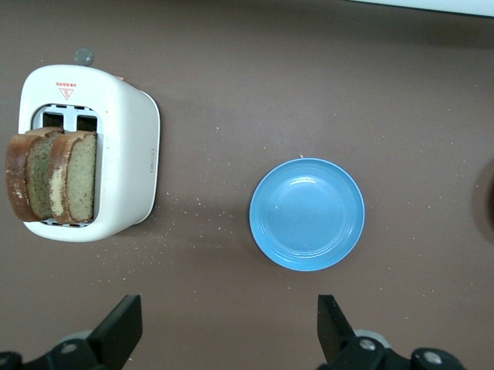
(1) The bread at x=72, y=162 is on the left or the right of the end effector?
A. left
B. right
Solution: A. left
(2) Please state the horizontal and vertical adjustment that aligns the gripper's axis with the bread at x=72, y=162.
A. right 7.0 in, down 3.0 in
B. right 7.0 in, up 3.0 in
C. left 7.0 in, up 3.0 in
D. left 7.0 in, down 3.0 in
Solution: C. left 7.0 in, up 3.0 in
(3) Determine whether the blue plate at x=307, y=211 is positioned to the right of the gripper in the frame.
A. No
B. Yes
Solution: B. Yes
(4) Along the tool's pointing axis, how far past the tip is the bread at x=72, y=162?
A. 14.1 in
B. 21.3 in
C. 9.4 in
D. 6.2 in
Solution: D. 6.2 in
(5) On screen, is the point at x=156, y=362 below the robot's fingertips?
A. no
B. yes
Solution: B. yes
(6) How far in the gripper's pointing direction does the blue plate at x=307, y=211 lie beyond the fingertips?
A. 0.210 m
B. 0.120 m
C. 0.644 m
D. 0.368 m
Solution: D. 0.368 m
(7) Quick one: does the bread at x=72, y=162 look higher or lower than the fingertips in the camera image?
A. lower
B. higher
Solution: B. higher
